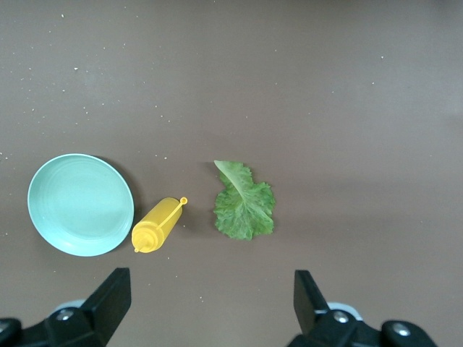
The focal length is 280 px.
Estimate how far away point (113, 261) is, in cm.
56.2
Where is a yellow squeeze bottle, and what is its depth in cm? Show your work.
Position in the image: (150, 233)
Endpoints: (146, 215), (170, 231)
Size in pixels = √((170 − 146)² + (231 − 215)²) = 29 px
True size ≈ 4.3 cm
Distance = focal length × true size ÷ size in pixels = 280 × 4.3 ÷ 29 = 41.5 cm
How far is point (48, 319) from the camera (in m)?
0.104
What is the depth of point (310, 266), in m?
0.560
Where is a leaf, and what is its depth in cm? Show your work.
Position in the image: (244, 205)
Endpoints: (243, 239), (244, 166)
Size in pixels = √((244 − 243)² + (239 − 166)²) = 73 px
True size ≈ 14.1 cm
Distance = focal length × true size ÷ size in pixels = 280 × 14.1 ÷ 73 = 54.1 cm
